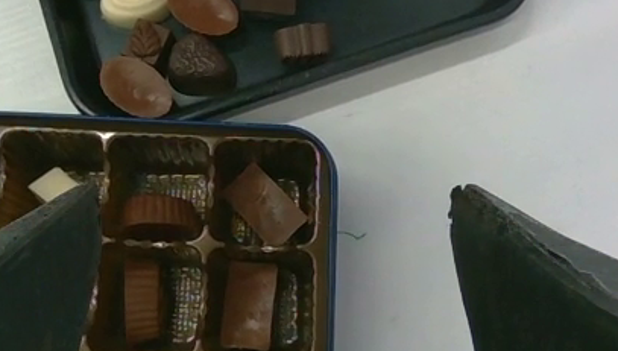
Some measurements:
Next: the point at (309, 81) or the point at (328, 300), which is closer to the camera? The point at (328, 300) is nearer the lens.
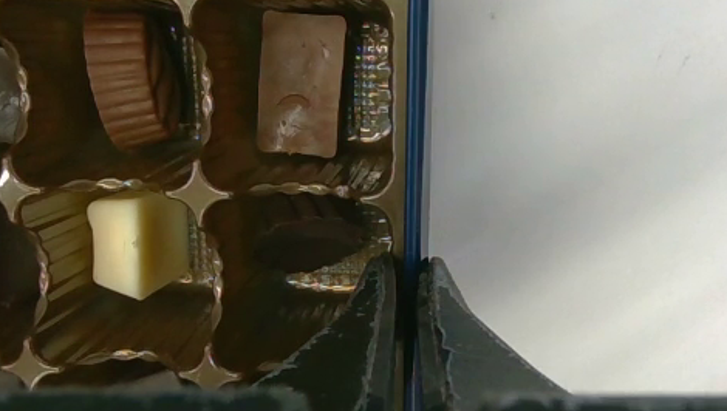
Next: the point at (0, 122) or the point at (457, 314), which is closer to the camera? The point at (457, 314) is nearer the lens.
